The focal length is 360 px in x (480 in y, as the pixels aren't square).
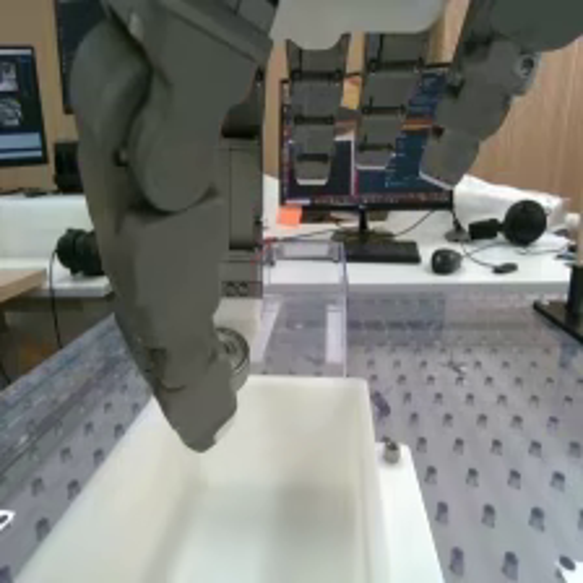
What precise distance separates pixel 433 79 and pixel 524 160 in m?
1.78

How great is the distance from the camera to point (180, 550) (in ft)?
0.55

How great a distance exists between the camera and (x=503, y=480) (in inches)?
8.11

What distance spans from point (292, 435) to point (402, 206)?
38.05 inches

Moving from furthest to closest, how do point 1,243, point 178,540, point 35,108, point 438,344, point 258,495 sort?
point 35,108 > point 1,243 > point 438,344 > point 258,495 > point 178,540

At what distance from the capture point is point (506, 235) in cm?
103.0

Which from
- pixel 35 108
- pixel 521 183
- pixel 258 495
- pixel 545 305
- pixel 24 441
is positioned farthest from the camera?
pixel 521 183

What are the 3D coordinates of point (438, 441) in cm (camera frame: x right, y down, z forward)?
(9.5, 7.6, 23.6)

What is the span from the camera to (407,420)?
25.7cm

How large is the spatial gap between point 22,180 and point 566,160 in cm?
326.6

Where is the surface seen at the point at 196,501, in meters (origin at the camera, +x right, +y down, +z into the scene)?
(-0.054, 0.086, 0.192)

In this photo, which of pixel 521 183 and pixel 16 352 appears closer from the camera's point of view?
pixel 16 352

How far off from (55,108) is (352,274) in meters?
2.24

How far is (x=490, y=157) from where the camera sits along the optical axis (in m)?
2.37

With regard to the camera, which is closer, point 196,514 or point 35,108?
point 196,514

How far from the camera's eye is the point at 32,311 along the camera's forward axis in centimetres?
88.8

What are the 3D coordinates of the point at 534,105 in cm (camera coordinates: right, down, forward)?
(156.8, -91.2, 231.2)

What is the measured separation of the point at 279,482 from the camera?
197 millimetres

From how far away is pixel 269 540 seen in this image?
6.85 inches

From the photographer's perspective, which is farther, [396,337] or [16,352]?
[16,352]

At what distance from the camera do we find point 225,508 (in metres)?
0.19

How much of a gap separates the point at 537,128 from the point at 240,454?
283.1 centimetres

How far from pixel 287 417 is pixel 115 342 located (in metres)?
0.28
